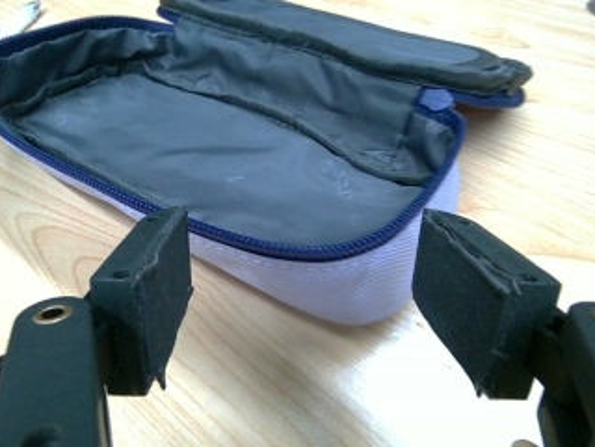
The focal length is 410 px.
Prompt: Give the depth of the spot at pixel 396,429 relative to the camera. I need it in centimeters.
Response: About 13.0 centimeters

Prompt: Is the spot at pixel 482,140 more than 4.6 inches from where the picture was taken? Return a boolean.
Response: True

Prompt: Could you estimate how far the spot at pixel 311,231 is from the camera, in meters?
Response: About 0.168 meters

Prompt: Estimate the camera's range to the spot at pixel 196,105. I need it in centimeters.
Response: About 22.5 centimeters

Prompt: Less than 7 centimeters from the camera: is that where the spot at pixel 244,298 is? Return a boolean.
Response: False

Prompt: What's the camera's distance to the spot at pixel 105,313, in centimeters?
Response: About 6.7 centimeters

